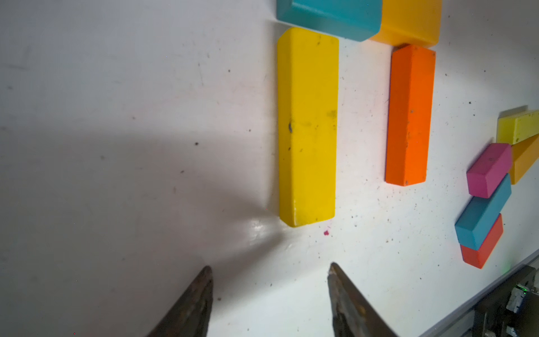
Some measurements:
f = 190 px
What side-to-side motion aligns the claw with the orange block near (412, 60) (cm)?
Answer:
Right: 9.4 centimetres.
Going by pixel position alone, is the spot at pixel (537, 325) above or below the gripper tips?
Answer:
Below.
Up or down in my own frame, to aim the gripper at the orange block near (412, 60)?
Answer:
Up.
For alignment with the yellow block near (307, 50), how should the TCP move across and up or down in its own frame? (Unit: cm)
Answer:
Right: 1.9 centimetres; up: 9.3 centimetres.
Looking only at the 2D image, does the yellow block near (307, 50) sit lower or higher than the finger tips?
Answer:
Higher.
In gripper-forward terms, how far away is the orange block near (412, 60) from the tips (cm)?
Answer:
7.6 centimetres.
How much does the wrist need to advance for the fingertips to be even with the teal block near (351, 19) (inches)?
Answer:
2.3 inches.
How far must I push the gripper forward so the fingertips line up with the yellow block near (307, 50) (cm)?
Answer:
4.0 centimetres.
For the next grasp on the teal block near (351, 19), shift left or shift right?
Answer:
Right.
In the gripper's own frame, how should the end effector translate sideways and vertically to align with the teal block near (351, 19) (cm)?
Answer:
Right: 4.3 centimetres; up: 10.7 centimetres.
